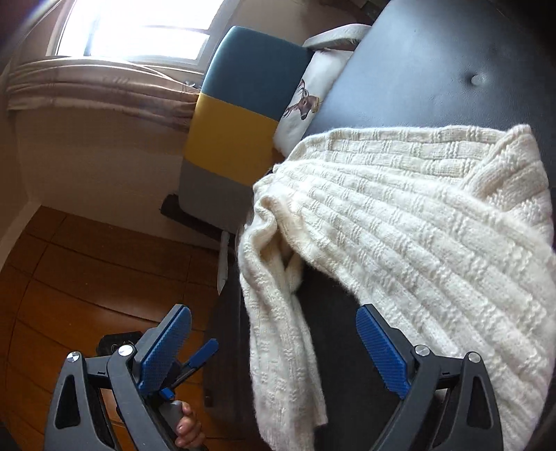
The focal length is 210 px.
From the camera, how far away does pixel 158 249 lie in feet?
5.362

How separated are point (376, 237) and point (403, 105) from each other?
0.510 feet

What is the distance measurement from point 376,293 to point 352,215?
8.0 cm

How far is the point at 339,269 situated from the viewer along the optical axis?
207 millimetres

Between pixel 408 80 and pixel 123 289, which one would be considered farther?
pixel 123 289

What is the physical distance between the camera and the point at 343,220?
20.7 centimetres

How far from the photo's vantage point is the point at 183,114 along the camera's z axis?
931 mm

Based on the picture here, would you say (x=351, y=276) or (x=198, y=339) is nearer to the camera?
(x=351, y=276)

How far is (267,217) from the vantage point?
0.264 metres

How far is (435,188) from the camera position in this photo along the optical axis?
119 millimetres

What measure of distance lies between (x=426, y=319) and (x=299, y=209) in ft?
0.671

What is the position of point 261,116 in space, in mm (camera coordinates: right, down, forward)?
(-50, -553, 832)

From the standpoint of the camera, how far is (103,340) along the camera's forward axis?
19.0 cm

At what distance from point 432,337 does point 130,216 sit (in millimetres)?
1914

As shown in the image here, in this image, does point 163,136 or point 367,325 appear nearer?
point 367,325

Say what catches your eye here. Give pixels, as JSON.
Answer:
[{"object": "button tuft", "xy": [477, 79]}]

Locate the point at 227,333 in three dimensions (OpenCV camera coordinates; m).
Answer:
(-0.158, 0.320, 0.687)

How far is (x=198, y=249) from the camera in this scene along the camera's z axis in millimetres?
1828
